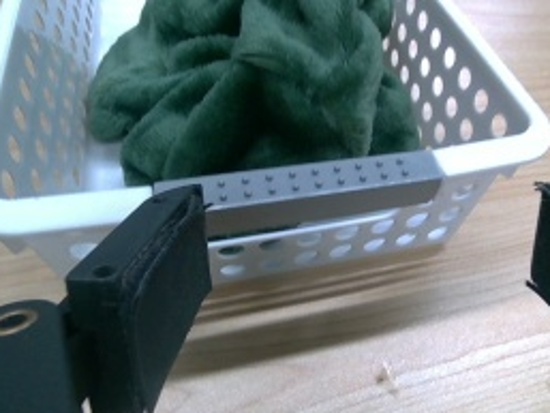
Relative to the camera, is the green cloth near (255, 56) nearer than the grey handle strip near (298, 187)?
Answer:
no
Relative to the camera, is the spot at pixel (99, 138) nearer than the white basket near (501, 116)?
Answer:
no
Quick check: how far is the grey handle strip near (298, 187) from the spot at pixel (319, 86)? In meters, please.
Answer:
0.043
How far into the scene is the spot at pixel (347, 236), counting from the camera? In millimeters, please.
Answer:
173
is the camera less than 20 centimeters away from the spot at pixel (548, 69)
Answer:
no
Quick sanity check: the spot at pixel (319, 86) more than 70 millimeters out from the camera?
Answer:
yes
